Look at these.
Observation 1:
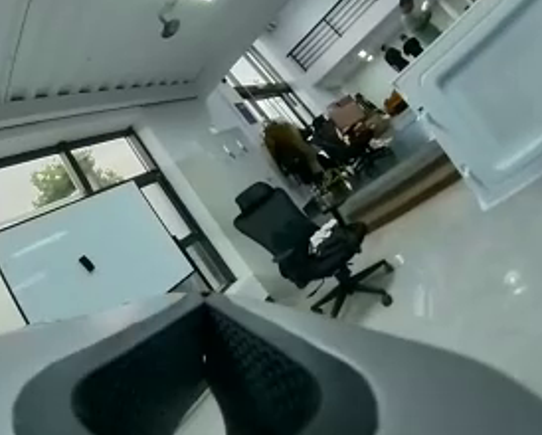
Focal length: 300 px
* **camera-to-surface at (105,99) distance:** 8.2 ft
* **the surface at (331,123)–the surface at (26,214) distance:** 12.8 ft
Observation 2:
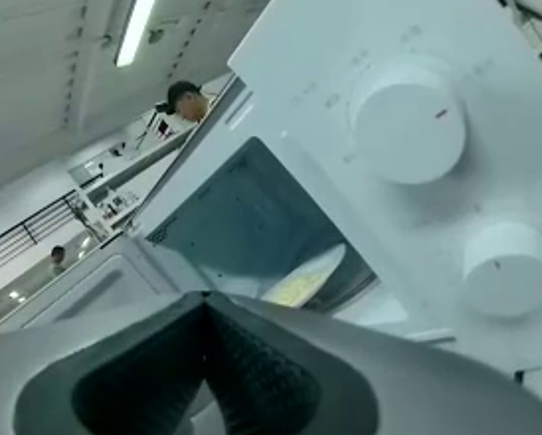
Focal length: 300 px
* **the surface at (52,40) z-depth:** 5.7 ft
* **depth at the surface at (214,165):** 0.8 ft
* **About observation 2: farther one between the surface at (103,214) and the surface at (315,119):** The surface at (103,214)
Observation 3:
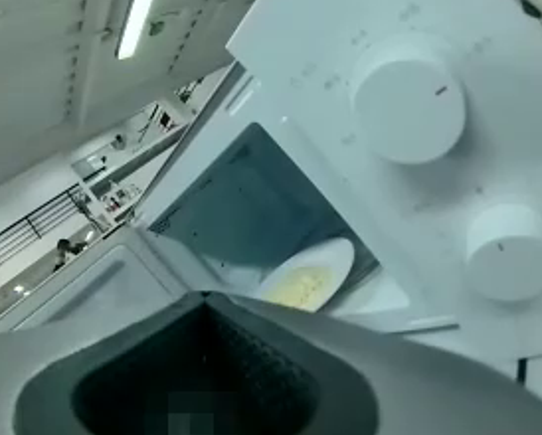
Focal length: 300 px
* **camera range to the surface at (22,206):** 12.4 ft
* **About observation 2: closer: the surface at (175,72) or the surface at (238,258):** The surface at (238,258)
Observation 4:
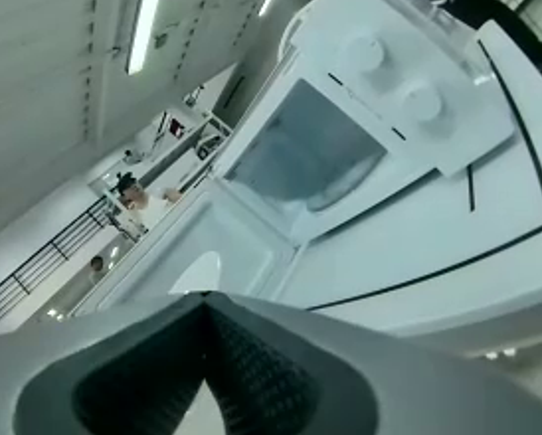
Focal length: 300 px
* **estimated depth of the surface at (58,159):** 9.5 ft
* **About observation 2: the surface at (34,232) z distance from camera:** 13.0 ft
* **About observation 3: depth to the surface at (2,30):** 4.2 ft
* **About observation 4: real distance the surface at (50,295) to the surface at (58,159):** 9.6 ft
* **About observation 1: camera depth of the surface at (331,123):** 13.8 ft
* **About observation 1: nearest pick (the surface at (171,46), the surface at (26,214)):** The surface at (26,214)
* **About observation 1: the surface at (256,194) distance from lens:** 7.2 ft
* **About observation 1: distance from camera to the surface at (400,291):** 6.0 ft
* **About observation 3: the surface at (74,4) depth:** 5.3 ft
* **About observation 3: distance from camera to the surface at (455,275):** 0.5 ft
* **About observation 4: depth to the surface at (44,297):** 14.1 ft
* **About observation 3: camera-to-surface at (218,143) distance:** 0.7 ft
